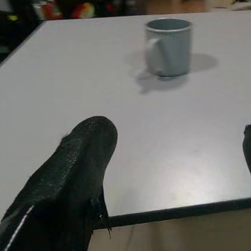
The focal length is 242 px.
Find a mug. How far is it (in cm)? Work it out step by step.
Position in the image: (169, 46)
Edges: (145, 47), (190, 47)
Apparent size = 190 − 145 = 45 px
Real size ≈ 7.5 cm
Depth = focal length × real size ÷ apparent size = 242 × 7.5 ÷ 45 = 40.3 cm
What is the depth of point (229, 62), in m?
0.449
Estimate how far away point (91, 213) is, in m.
0.072
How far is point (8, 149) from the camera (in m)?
0.269
